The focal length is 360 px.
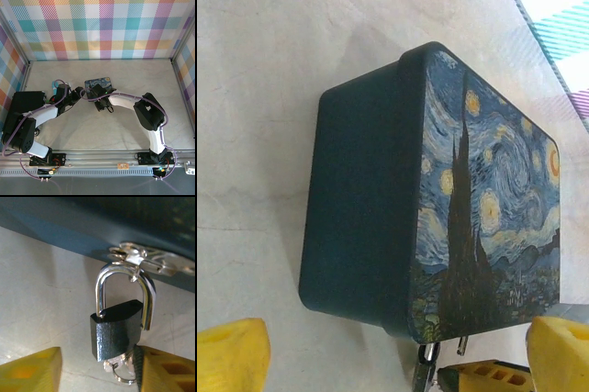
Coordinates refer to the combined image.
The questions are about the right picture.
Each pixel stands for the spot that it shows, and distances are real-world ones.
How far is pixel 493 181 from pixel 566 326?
0.380ft

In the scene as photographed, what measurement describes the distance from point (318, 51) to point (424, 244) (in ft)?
0.422

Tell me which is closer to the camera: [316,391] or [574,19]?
[316,391]

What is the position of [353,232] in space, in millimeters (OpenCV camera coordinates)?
(-18, 17, 162)

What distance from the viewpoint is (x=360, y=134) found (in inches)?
6.72

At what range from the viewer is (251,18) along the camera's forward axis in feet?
0.571

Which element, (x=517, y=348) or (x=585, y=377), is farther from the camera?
(x=517, y=348)

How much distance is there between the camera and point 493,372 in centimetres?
22.4

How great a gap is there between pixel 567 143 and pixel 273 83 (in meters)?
0.492

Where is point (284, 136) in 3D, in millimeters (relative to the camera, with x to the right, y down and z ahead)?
(-55, -30, 183)

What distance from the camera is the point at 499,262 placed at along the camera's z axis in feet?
0.632

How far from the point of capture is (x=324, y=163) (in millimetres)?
187

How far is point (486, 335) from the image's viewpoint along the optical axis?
322 millimetres

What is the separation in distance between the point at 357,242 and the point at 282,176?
5.4 cm

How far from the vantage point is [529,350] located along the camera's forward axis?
92 millimetres

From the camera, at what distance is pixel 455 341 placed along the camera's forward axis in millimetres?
284
